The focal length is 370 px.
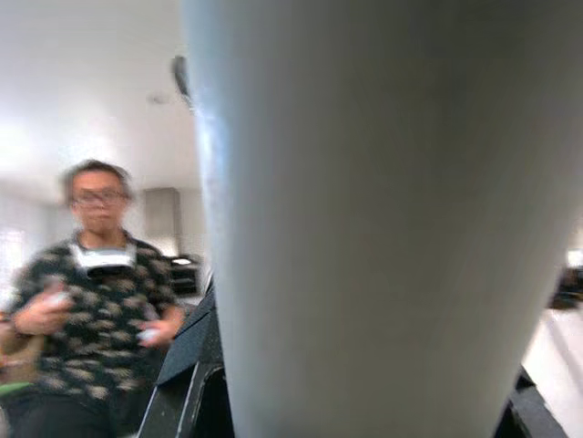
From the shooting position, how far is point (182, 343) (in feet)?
0.23

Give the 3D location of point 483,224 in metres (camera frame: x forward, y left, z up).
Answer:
(0.043, -0.022, -0.001)

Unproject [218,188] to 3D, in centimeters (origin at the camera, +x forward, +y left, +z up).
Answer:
(5.0, 1.0, 0.4)

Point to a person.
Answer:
(95, 301)

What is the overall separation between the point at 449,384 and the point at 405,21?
1.86 inches

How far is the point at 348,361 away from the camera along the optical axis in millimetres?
51

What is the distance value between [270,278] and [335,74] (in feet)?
0.09

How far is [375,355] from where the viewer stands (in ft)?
0.16

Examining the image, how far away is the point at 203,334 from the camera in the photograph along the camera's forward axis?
0.07 metres

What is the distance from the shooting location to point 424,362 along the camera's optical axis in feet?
0.16

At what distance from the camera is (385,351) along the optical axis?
0.05 meters

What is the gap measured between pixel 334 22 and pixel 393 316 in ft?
0.12

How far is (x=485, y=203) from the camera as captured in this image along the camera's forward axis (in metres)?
0.04

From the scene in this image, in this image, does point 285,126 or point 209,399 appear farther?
point 209,399

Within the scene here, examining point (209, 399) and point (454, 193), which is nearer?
point (454, 193)

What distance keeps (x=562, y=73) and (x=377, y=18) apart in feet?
0.07

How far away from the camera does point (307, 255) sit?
0.151 ft
